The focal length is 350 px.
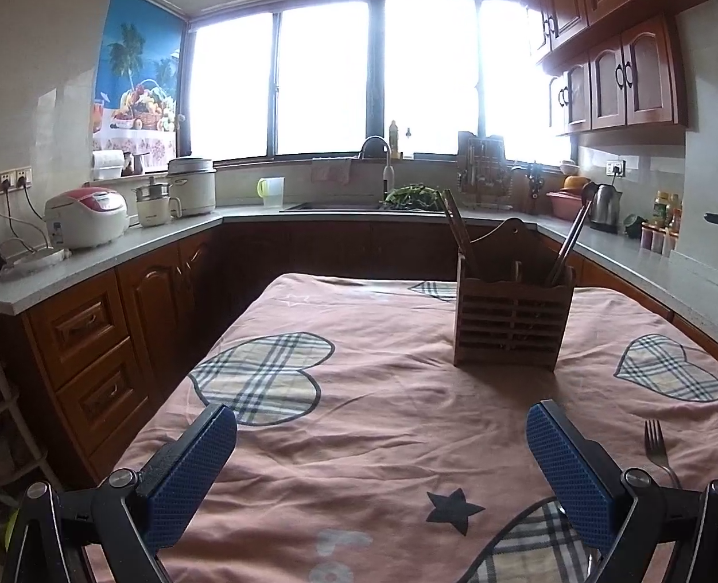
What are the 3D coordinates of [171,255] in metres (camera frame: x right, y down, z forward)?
(-0.703, -0.138, 1.196)

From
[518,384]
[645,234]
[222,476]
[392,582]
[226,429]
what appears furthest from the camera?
[645,234]

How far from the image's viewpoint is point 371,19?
5.862 feet

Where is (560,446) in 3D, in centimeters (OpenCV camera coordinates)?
(5.5, 4.2, 7.9)

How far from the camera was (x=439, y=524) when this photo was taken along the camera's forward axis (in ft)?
0.69

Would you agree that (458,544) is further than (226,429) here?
Yes

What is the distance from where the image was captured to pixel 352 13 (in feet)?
5.89

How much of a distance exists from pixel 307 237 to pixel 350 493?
4.463ft

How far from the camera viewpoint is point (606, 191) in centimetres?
128.9

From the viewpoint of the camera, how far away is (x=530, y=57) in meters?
1.56

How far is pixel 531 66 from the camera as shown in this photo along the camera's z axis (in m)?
1.56

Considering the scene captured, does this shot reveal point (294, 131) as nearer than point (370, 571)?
No

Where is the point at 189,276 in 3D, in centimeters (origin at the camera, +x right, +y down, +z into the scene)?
(-68.9, -6.3, 132.2)

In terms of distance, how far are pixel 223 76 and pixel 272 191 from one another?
3.618ft

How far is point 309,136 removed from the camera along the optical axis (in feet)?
6.92

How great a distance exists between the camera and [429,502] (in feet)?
0.76

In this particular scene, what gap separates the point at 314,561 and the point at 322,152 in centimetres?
217.3

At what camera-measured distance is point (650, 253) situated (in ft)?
3.00

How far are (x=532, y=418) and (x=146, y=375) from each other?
1257mm

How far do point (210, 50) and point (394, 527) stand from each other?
9.143ft

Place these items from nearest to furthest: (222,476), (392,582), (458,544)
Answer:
(392,582) < (458,544) < (222,476)

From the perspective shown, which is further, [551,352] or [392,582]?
[551,352]

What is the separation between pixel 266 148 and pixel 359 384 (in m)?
2.12
